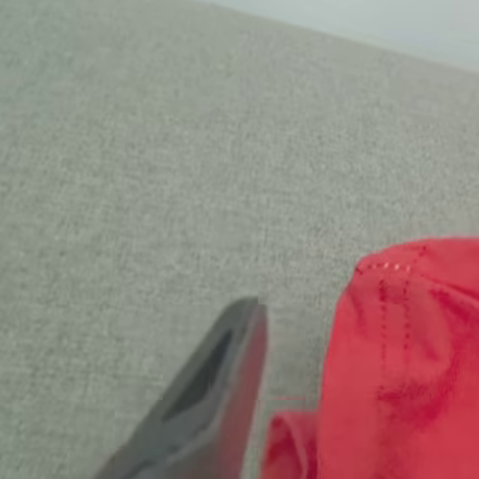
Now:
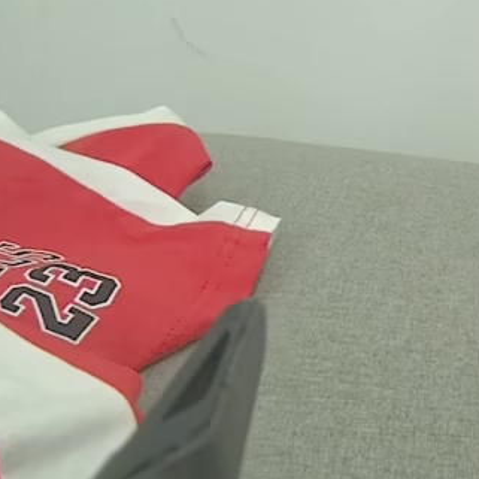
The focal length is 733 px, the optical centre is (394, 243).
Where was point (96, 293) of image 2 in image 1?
out of view
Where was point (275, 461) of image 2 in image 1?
out of view
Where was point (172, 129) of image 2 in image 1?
out of view
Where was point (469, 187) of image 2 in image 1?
[218, 38]
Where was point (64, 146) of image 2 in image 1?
out of view
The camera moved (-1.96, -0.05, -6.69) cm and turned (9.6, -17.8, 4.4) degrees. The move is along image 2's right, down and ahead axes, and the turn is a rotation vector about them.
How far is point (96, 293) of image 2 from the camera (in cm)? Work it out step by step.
Match in image 1: out of view, so can't triangulate
Depth by eye ≈ 26.0 cm
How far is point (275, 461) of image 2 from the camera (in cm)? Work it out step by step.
Match in image 1: out of view, so can't triangulate
Depth by eye ≈ 22.4 cm
